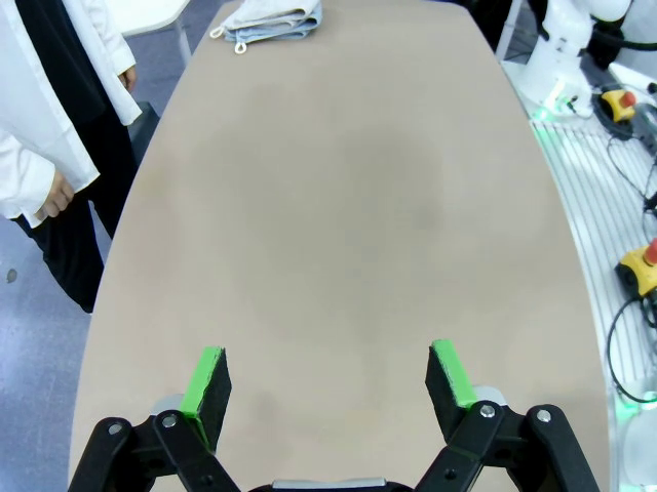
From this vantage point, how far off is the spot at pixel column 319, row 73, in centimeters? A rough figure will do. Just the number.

58

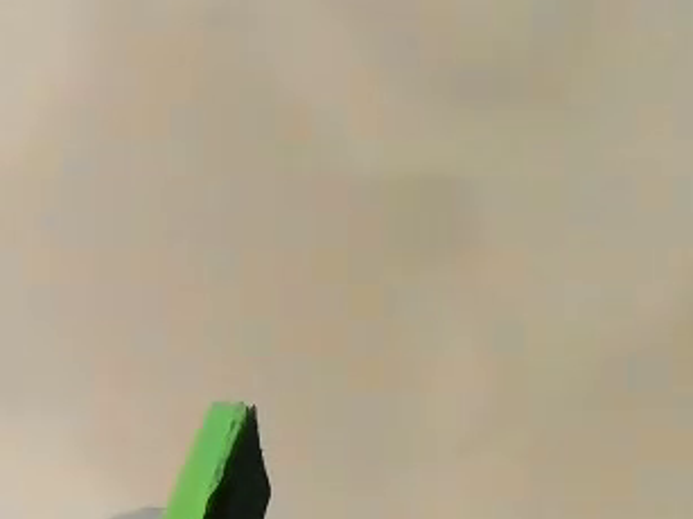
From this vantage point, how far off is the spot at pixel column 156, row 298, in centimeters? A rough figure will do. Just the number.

32

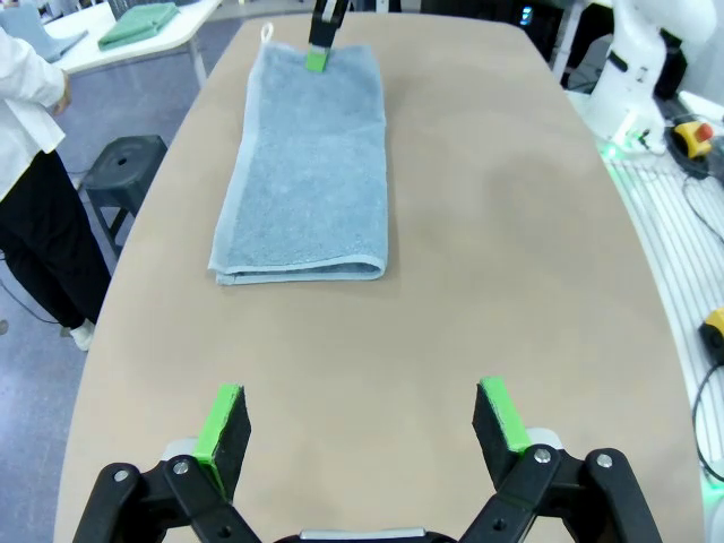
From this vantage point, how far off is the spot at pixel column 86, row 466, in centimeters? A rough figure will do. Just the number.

28

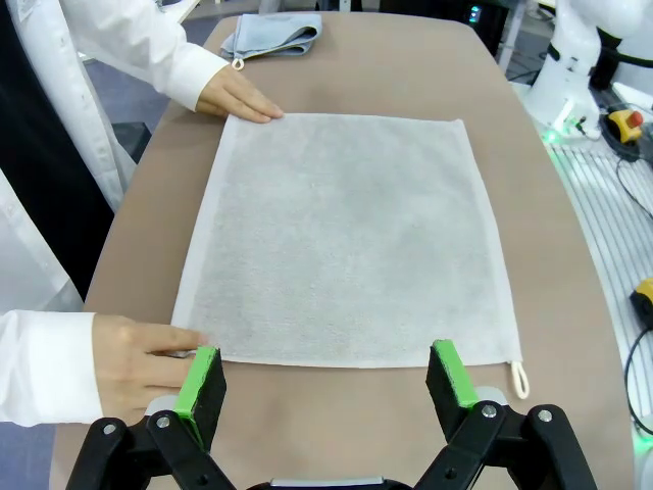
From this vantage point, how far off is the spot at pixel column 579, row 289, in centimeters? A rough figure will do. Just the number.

36

